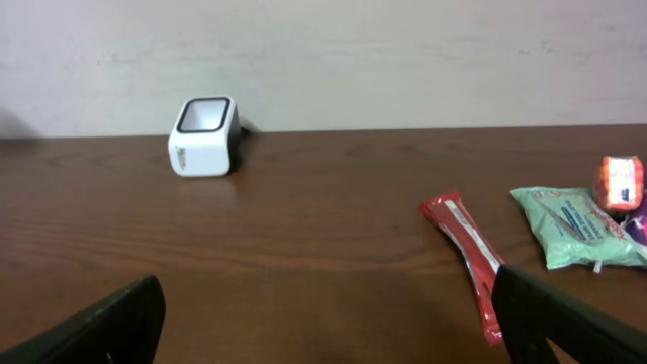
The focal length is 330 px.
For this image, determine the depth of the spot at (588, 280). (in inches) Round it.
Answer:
12
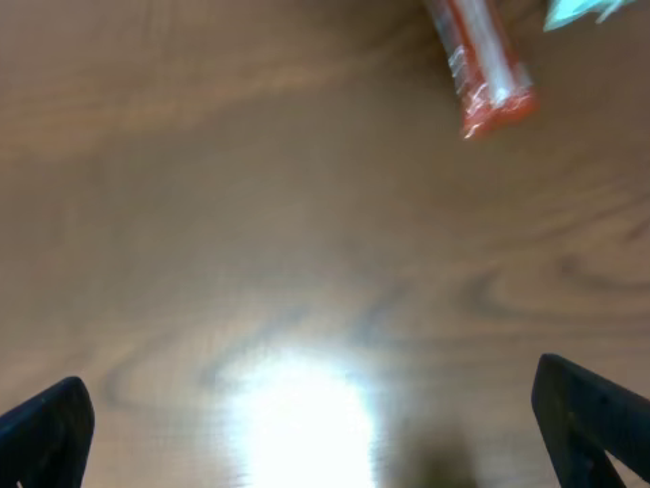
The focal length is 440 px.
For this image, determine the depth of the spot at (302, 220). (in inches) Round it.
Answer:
15
